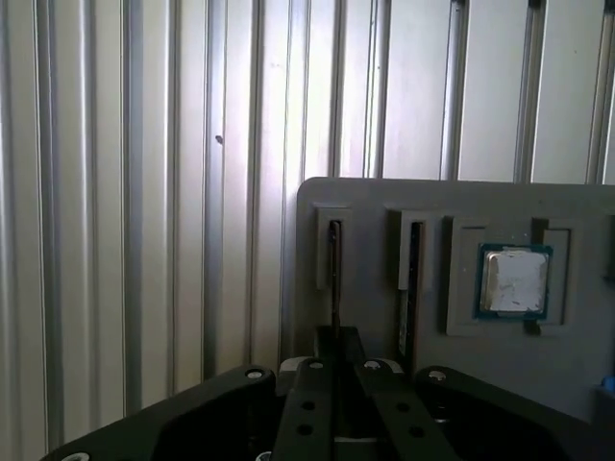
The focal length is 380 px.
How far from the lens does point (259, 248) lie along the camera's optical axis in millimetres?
192

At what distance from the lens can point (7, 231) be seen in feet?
0.608

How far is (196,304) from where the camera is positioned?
0.635 ft

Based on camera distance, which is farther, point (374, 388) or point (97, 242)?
point (97, 242)

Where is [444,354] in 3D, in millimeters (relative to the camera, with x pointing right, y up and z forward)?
(69, -61, 192)

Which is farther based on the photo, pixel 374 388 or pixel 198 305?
pixel 198 305

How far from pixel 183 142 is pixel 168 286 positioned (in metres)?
0.072

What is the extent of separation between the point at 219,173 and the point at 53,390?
5.57 inches

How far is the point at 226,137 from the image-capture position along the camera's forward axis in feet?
0.613

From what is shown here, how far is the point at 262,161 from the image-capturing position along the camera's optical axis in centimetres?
18.9

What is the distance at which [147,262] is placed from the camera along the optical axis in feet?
0.624

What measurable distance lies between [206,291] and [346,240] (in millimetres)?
76

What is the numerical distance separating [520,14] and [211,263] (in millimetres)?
198

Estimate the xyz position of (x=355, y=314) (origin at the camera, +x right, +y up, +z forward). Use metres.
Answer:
(0.023, -0.039, 0.188)

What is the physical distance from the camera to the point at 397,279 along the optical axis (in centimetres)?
17.7

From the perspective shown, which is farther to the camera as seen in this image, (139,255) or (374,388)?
(139,255)

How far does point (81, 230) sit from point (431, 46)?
0.196 meters

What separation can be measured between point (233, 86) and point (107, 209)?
87 mm

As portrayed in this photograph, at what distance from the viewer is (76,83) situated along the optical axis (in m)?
0.181

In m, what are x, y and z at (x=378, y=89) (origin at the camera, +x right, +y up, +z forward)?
(0.035, 0.072, 0.188)

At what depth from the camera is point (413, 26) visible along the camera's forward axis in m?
0.186
